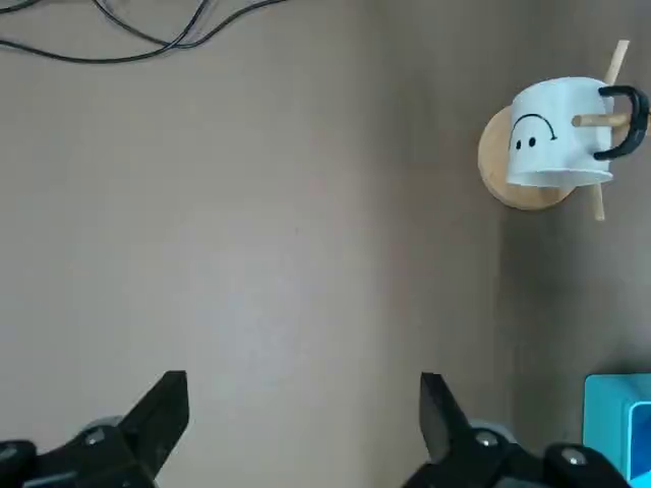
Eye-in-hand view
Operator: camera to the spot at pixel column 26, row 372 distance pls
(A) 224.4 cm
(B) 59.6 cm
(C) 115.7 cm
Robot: B
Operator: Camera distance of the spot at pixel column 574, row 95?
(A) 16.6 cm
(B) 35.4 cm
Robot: B
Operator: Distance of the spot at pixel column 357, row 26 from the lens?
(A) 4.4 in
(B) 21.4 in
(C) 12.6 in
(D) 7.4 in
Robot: B
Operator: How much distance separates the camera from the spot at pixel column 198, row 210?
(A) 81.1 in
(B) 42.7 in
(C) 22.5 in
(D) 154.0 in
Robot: C
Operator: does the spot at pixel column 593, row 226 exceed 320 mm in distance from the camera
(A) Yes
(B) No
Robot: A
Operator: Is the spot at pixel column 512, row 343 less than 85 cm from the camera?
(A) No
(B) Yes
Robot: B
